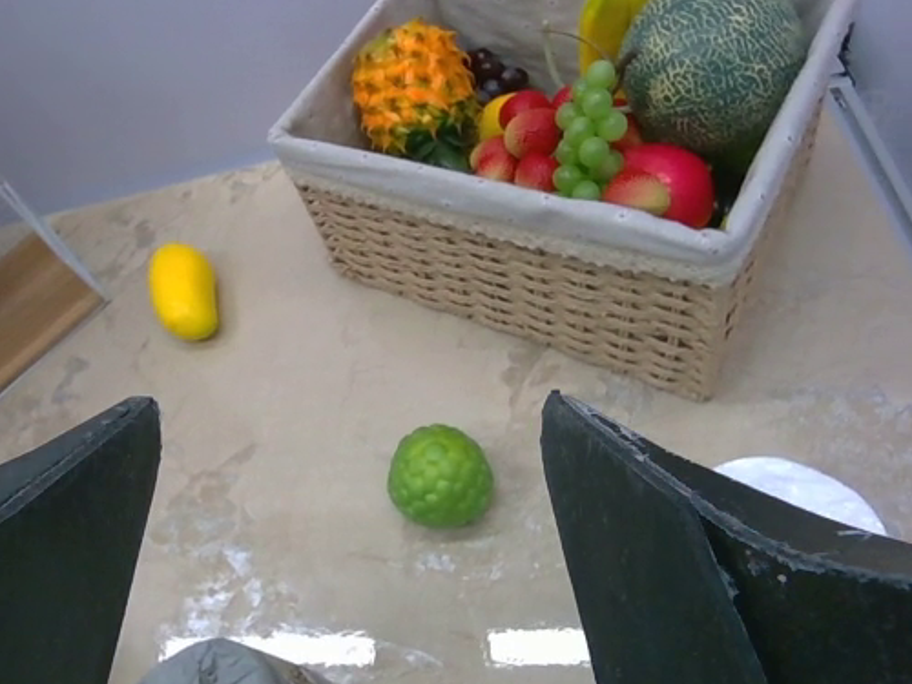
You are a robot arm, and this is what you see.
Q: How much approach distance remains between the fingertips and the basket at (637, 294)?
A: 9.1 in
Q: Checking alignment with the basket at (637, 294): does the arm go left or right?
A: right
